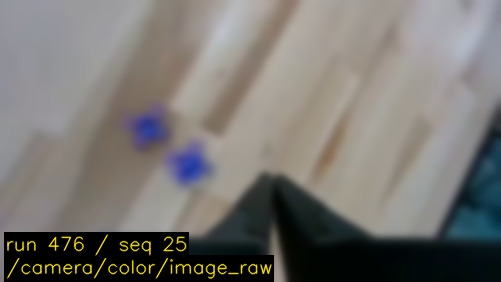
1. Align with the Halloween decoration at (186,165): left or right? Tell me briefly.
I'm going with left.
